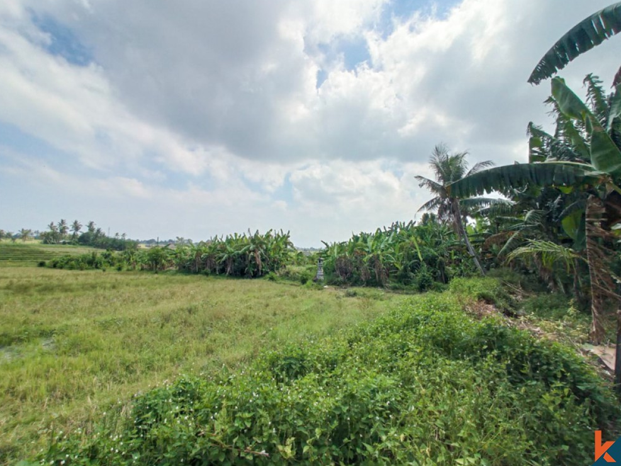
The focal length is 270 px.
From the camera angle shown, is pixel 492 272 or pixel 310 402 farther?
pixel 492 272

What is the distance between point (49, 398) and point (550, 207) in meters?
12.2

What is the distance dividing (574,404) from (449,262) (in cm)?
1153

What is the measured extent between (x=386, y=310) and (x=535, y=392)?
4.46 meters

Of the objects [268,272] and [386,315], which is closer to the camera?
[386,315]

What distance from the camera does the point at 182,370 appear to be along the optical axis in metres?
3.68

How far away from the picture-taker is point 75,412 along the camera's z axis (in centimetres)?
283

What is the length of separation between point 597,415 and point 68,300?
12.3 meters

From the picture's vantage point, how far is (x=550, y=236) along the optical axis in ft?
26.5

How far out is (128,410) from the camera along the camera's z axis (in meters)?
2.62

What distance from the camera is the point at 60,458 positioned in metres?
1.66

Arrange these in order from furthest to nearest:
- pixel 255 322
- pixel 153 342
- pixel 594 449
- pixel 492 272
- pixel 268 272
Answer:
pixel 268 272 → pixel 492 272 → pixel 255 322 → pixel 153 342 → pixel 594 449

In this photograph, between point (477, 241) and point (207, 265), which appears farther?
point (207, 265)

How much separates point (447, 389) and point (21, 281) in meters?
16.5

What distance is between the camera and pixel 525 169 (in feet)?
12.8

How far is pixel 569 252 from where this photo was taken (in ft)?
13.4

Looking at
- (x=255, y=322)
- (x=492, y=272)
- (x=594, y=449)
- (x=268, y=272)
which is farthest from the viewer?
(x=268, y=272)

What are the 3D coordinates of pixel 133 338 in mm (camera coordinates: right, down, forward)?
(-3448, 2050, 5177)

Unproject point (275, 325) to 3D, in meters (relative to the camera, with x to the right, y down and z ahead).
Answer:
(-0.79, 2.11, 6.09)

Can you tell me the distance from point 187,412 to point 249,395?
1.66 ft

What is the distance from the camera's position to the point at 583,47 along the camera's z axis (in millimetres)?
4041

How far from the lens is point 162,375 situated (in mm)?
3697

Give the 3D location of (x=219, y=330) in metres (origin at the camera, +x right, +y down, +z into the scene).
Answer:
(-1.96, 2.10, 5.71)
